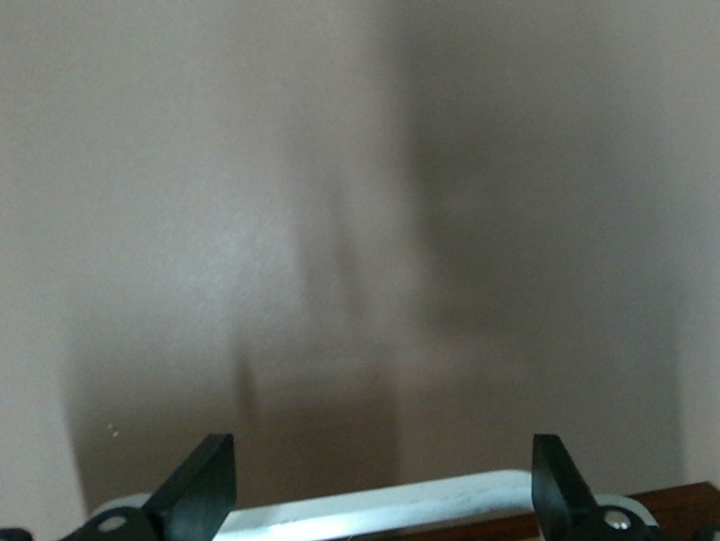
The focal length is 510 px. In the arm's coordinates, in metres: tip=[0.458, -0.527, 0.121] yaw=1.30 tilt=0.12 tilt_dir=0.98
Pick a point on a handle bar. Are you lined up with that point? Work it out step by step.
Handle bar: pixel (386, 514)
Where the gripper would land: (374, 336)
Offset right in the picture ≈ 0.000 m
Offset up in the picture ≈ -0.023 m
Picture right, in the arm's axes = (cos(yaw), sin(yaw)) = (cos(1.30), sin(1.30)) = (0.267, 0.964)
Picture up, in the arm's axes = (-sin(yaw), cos(yaw)) = (-0.964, 0.267)
Move = offset right * picture right + offset up * picture up = 0.000 * (0.267, 0.964) + (-0.023) * (-0.964, 0.267) = (0.022, -0.006) m
New position = tip + move = (0.458, -0.527) + (0.022, -0.006) = (0.480, -0.533) m
Distance to move = sqrt(0.022^2 + (-0.006)^2) = 0.023 m
Lined up (within 0.02 m)? 0.023 >= 0.02, so no
